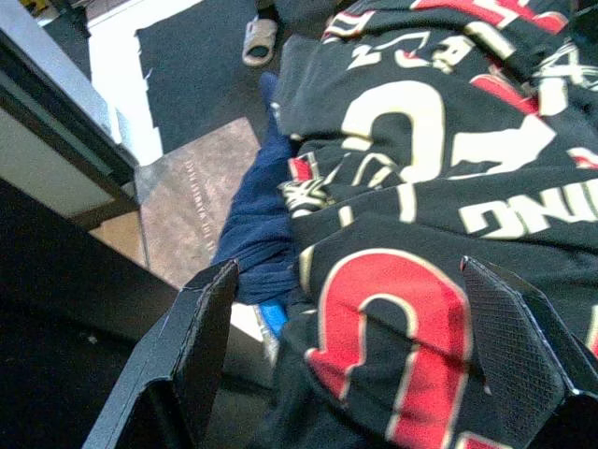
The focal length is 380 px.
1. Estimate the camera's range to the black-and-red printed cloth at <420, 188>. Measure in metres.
0.157 m
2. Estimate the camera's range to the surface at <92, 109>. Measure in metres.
0.966 m
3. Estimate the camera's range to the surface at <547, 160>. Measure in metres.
0.158 m
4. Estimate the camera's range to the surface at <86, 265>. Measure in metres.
0.289 m
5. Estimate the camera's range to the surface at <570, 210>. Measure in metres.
0.135 m
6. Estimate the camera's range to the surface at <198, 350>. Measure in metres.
0.079 m
